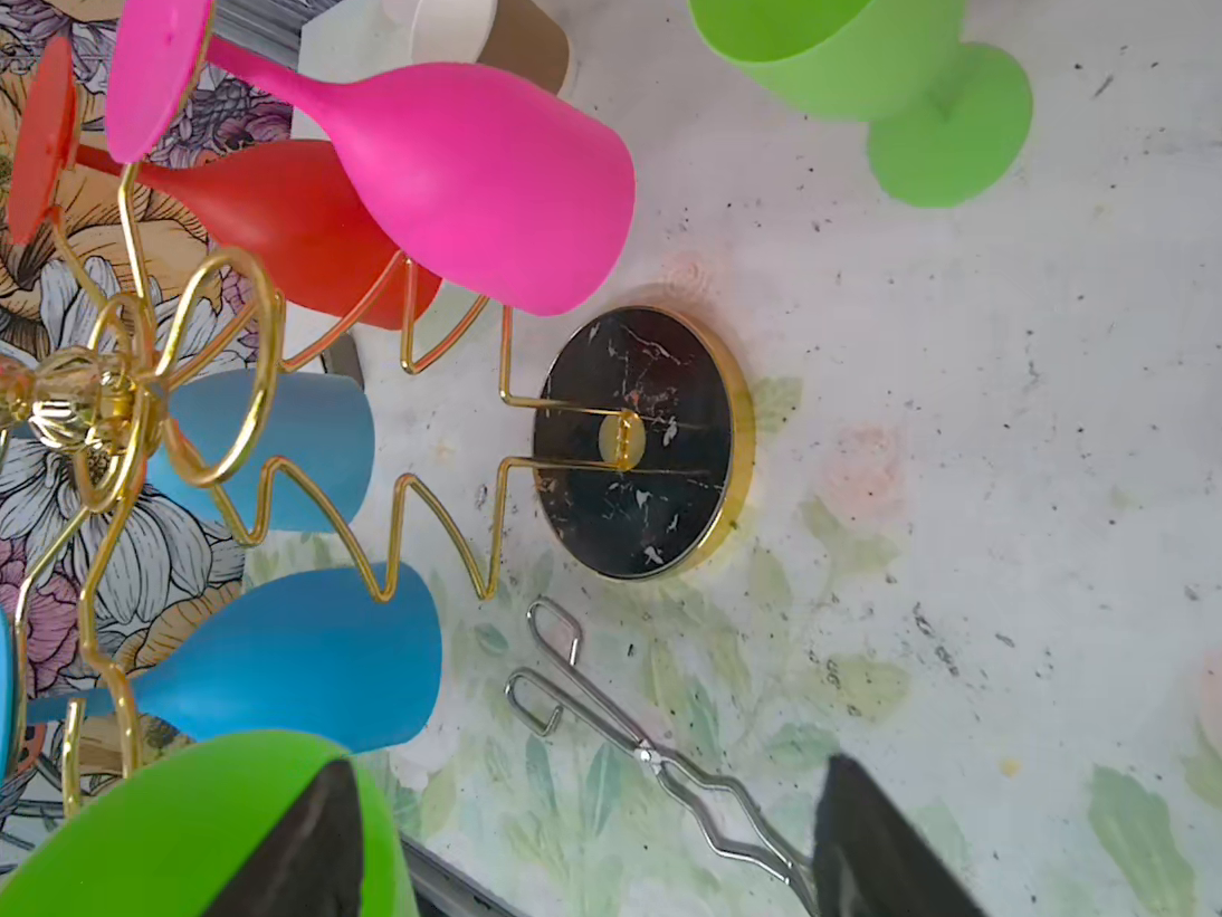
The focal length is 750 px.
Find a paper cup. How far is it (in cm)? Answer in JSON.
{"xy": [477, 21], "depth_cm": 47.6}
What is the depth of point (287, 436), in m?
0.383
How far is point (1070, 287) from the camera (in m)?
0.324
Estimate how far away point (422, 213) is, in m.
0.265
